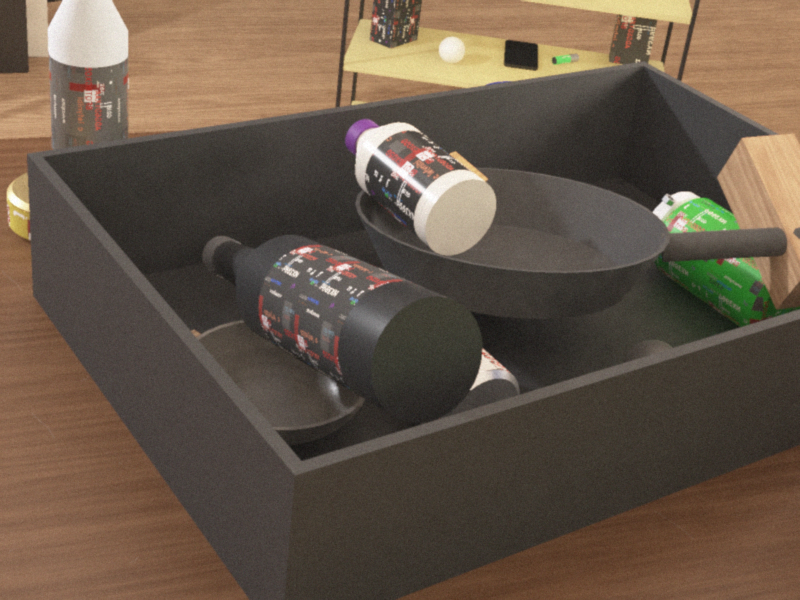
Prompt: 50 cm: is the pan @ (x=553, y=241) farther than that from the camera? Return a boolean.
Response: True

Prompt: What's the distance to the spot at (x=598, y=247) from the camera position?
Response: About 106 cm.

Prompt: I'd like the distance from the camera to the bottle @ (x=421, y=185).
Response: About 94 cm.

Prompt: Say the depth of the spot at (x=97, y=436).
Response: About 87 cm.

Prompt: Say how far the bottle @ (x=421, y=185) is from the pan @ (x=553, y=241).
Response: About 17 cm.

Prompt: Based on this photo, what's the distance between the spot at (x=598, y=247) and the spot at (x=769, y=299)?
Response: About 14 cm.

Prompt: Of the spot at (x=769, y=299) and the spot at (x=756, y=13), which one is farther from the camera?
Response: The spot at (x=756, y=13).

